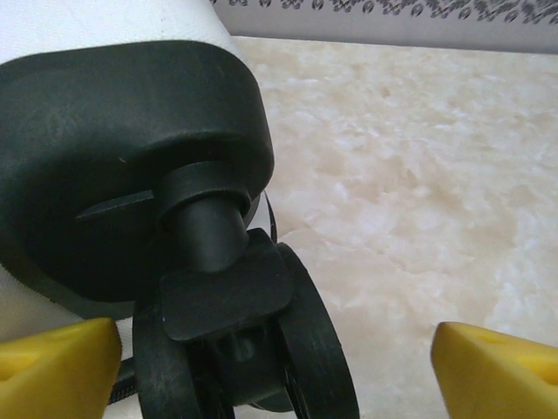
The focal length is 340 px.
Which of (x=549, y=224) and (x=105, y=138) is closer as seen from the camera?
(x=105, y=138)

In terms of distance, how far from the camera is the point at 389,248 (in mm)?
300

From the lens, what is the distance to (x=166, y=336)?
0.08 meters

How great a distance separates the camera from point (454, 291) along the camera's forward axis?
287 millimetres

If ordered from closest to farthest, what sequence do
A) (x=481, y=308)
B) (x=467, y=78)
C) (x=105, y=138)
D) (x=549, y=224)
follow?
(x=105, y=138) → (x=481, y=308) → (x=549, y=224) → (x=467, y=78)

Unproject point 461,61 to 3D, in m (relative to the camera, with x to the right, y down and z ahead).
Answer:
(0.236, -0.189, 0.425)

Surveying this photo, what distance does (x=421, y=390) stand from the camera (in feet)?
0.82

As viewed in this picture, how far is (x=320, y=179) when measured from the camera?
32.7 centimetres

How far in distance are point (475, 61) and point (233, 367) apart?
1.606ft

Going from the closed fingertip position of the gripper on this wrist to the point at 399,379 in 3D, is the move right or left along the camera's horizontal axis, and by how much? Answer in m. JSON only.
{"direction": "right", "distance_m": 0.093}

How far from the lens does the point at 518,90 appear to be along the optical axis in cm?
41.1

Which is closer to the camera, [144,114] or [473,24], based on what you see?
[144,114]

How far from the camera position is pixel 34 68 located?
75 millimetres

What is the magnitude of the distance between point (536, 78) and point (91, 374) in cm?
54.7

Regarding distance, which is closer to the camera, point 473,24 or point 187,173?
point 187,173

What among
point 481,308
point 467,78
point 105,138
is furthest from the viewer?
point 467,78

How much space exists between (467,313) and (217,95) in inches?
11.21

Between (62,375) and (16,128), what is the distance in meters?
0.05

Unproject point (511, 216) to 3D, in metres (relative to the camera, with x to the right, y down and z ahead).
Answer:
(0.229, 0.003, 0.327)

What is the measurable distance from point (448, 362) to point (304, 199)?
0.23 metres

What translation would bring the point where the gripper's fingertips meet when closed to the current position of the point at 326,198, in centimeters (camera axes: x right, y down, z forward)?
(4.8, -4.7, 22.4)

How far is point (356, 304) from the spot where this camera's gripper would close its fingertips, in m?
0.20

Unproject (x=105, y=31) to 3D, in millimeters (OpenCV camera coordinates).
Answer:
(-40, -44, 82)

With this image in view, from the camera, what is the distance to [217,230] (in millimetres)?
85

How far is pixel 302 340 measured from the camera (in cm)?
7.6

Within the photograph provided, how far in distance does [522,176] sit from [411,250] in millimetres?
161

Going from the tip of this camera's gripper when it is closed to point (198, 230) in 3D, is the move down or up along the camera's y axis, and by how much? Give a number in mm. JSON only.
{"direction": "up", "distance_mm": 30}
